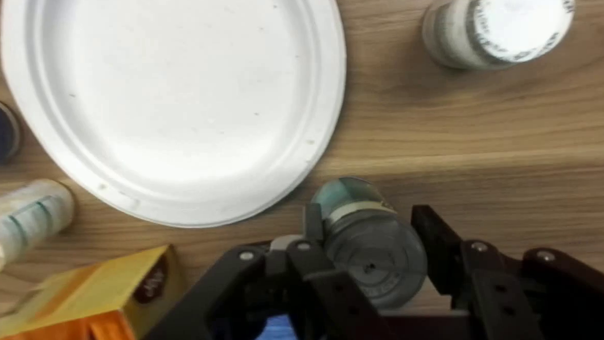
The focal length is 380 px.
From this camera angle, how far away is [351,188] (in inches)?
7.24

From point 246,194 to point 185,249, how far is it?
76mm

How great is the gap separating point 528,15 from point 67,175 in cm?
30.9

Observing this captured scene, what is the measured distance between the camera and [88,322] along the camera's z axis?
0.753 ft

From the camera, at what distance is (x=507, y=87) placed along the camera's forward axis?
0.810ft

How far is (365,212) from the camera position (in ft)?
0.487

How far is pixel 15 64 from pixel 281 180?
188 mm

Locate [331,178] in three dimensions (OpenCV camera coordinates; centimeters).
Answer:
(2.2, 0.6, 27.3)

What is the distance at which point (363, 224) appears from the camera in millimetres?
144

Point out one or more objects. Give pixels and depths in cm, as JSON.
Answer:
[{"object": "grey lid", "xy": [375, 262], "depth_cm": 14.5}]

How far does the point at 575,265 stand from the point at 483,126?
0.157m

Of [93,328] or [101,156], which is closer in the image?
[93,328]

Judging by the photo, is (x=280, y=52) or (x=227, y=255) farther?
(x=280, y=52)

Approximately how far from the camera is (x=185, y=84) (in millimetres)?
259

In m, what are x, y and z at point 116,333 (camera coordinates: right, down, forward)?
(-0.113, 0.099, 0.228)

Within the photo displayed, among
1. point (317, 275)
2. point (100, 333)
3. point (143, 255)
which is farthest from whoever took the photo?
point (143, 255)

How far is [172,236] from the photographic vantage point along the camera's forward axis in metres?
0.295

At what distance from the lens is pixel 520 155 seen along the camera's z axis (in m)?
0.259
